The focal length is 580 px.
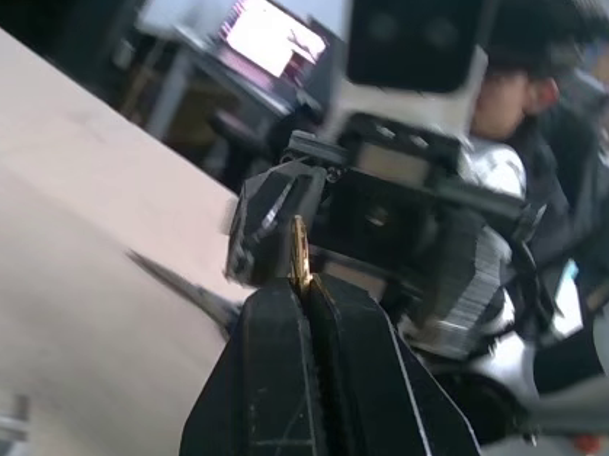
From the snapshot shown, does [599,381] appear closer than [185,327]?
Yes

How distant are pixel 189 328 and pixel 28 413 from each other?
16.2cm

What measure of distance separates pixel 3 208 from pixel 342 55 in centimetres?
32.9

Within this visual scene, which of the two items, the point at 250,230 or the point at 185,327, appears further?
the point at 185,327

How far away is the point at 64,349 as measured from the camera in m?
0.331

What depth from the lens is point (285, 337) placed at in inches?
2.86

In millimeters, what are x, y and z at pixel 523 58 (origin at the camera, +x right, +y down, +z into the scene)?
(66, -51, 186)

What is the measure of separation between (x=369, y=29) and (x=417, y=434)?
14.1 cm

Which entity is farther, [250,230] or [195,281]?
[195,281]

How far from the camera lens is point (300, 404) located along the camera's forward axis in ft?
0.207

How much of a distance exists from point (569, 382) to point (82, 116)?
548 millimetres

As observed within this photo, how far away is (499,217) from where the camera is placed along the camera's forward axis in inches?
6.93

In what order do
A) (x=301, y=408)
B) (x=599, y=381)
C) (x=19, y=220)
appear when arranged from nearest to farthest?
1. (x=301, y=408)
2. (x=599, y=381)
3. (x=19, y=220)

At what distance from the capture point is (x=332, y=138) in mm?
184

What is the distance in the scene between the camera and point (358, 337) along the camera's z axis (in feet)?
0.237

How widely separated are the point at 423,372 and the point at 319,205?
0.374 ft

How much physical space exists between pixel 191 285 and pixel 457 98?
0.338 m

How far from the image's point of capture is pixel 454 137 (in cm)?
18.5

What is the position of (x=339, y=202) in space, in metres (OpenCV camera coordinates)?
(0.010, -0.008, 0.181)

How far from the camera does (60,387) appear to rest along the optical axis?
30.6cm

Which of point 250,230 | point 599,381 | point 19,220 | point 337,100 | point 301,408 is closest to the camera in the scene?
point 301,408

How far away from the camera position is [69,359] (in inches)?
12.87

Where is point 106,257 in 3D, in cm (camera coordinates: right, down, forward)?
(-15.4, 2.3, 44.0)
